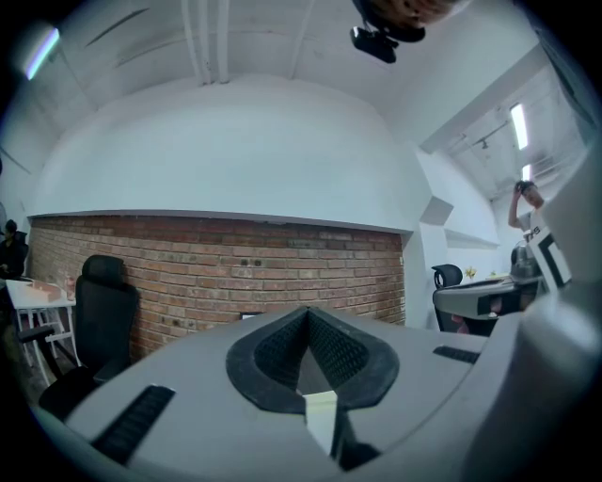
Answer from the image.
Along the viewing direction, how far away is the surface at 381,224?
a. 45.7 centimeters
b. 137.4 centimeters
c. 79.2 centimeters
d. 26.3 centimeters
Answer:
c
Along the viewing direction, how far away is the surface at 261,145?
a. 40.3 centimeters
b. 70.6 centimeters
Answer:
b
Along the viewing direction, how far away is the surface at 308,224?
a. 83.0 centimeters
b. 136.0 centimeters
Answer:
a
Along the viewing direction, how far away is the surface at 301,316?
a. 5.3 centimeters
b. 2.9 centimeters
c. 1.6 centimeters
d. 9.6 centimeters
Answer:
d
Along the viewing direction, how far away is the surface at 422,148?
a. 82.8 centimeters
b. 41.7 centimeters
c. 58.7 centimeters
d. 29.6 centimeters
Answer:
a
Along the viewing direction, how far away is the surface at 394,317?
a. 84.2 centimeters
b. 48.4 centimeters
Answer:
a
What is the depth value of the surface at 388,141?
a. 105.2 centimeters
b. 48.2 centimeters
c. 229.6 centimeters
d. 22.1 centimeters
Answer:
a
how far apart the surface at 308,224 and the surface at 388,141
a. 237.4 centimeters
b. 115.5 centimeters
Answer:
b
